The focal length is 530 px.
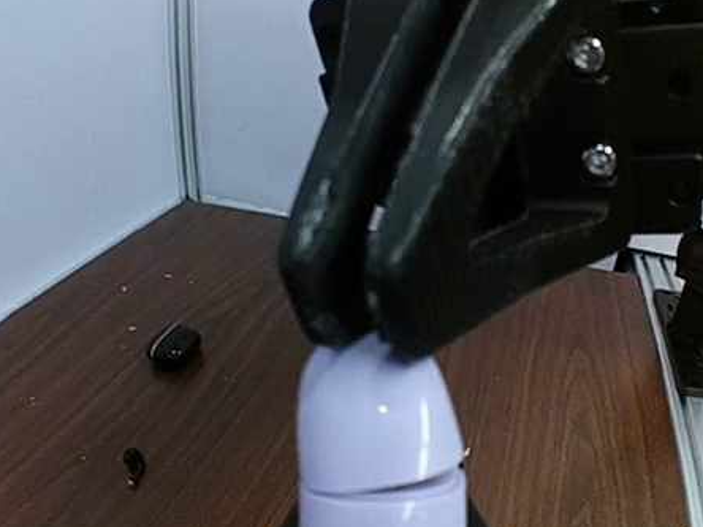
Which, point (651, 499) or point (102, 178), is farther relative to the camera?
point (102, 178)

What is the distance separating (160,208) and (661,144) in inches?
32.93

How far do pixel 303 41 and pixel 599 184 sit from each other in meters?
0.72

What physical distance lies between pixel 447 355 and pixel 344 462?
459 millimetres

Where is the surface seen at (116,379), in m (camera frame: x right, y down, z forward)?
(-0.221, 0.110, 0.461)

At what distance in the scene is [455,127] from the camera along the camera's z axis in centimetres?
6.4

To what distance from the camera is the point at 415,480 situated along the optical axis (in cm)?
6.3

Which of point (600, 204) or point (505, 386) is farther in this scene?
point (505, 386)

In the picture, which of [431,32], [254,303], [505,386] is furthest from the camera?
[254,303]

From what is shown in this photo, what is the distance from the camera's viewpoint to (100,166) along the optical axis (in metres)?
0.69

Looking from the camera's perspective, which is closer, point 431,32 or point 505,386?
point 431,32

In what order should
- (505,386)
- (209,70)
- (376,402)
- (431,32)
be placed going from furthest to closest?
(209,70), (505,386), (431,32), (376,402)

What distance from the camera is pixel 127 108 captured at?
28.31 inches

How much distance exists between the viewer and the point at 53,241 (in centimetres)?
62.9

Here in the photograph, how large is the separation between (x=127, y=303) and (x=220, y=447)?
0.842ft

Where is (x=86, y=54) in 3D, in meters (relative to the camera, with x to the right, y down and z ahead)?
(-0.358, -0.273, 0.615)

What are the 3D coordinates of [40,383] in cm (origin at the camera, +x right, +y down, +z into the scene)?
(-29.8, 11.8, 44.5)

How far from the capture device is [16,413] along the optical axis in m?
0.41

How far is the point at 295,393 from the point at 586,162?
0.40 m

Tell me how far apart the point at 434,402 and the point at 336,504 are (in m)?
0.02

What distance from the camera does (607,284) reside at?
0.63m

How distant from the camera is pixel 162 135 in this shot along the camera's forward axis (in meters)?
0.81

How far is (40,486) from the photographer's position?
0.34 m
